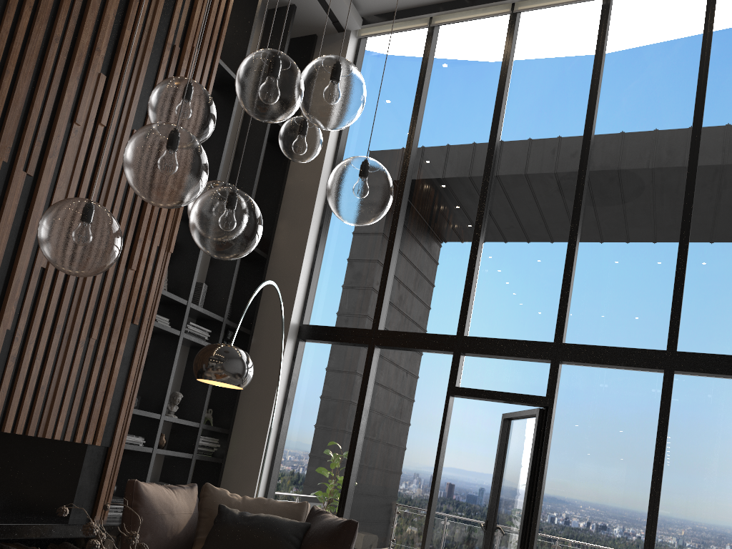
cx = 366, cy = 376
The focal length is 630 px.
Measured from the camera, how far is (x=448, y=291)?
5865mm

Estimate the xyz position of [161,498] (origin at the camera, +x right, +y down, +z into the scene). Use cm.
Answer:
(-124, 74, 380)

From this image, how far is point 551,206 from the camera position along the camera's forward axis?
5612 millimetres

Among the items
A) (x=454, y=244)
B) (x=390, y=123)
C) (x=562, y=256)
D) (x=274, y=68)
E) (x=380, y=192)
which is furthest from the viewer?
(x=390, y=123)

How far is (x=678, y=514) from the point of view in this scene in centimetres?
467

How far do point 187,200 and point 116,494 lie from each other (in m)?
4.22

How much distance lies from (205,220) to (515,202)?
4.38 meters

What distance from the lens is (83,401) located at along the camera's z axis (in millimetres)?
4486

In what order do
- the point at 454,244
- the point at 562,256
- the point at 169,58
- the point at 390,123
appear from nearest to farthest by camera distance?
the point at 169,58
the point at 562,256
the point at 454,244
the point at 390,123

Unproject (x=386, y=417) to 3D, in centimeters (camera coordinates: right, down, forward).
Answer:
(19, 39, 586)

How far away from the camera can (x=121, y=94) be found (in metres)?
4.48

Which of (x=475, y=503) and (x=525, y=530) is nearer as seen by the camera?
(x=525, y=530)

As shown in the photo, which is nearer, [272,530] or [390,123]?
[272,530]

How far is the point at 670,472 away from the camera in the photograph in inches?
187

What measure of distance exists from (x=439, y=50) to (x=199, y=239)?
552 centimetres

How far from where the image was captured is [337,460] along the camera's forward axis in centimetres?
598

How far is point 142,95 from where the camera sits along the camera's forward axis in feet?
15.4

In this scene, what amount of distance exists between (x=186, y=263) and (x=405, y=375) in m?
2.24

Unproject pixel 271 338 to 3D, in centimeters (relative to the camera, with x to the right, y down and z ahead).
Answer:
(-94, -38, 629)

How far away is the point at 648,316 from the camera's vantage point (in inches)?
199

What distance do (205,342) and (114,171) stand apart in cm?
176

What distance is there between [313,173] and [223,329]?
6.34 ft

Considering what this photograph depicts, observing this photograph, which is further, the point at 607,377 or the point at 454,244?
the point at 454,244
